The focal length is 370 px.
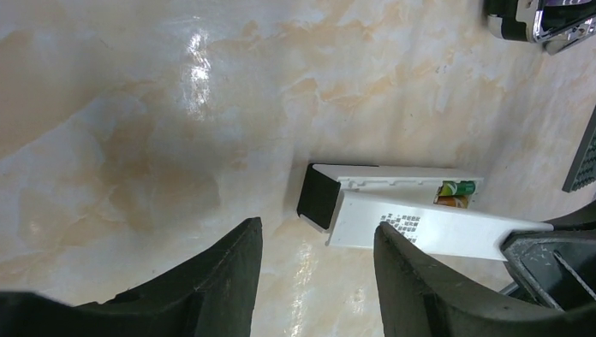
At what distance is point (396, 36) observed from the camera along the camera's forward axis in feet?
0.62

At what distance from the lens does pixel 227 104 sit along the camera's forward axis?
146 millimetres

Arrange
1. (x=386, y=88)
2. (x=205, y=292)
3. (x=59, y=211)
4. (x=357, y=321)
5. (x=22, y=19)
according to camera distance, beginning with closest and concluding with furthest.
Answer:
(x=205, y=292) → (x=22, y=19) → (x=59, y=211) → (x=386, y=88) → (x=357, y=321)

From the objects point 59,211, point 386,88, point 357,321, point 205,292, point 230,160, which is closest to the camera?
point 205,292

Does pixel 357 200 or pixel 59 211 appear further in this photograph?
pixel 357 200

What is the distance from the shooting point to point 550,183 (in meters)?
0.43

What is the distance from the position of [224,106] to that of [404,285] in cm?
9.4

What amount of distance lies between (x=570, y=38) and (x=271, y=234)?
0.27m

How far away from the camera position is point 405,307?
9.1cm

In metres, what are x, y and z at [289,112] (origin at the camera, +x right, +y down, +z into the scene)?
(-0.004, -0.025, 0.165)

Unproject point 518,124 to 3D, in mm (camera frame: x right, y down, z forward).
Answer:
(195, -39, 317)

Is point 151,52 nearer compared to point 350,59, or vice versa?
point 151,52

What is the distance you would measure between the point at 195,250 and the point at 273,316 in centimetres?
7.3

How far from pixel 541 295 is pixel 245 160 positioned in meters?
0.20

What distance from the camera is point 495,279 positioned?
1.428ft

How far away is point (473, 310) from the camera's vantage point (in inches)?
2.41

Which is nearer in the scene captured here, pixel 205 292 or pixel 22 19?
pixel 205 292

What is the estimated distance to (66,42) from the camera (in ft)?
0.36

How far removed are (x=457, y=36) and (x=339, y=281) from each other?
0.550 ft

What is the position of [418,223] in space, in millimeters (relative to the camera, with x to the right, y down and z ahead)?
(62, 28, 186)

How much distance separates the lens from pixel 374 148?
0.685 ft

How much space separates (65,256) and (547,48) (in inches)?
13.74

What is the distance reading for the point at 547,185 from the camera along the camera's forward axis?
43.3cm
